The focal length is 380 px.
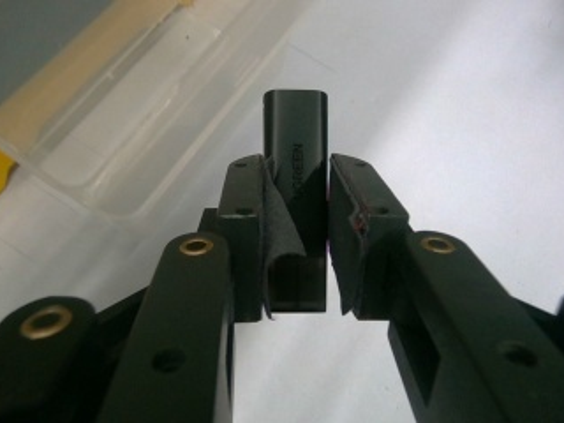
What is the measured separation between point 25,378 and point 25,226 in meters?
0.17

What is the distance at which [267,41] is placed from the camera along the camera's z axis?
0.23 meters

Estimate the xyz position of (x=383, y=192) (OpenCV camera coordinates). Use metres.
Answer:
(0.024, -0.004, 0.089)

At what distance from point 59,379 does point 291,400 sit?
15.0 cm

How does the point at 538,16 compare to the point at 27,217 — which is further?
the point at 538,16

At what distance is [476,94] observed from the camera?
0.24 meters

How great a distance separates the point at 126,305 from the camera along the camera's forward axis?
0.07m

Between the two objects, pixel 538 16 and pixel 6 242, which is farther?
pixel 538 16

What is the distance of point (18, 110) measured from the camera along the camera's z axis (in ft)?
0.56

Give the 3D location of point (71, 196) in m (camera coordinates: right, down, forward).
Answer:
(-0.107, -0.008, 0.193)

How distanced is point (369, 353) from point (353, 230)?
12.6 cm

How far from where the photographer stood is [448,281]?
0.07m

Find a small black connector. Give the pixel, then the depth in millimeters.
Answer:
[296, 154], 98 millimeters

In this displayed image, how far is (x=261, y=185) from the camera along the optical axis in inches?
3.56

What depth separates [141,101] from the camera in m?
0.21

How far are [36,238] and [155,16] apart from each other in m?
0.14

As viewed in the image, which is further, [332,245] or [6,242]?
[6,242]

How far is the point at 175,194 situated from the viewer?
0.20m
